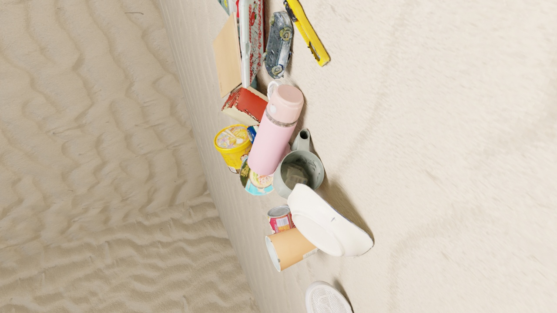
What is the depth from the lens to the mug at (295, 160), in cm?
78.0
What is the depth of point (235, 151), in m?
1.16
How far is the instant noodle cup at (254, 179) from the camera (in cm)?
106.9
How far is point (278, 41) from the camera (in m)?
0.69
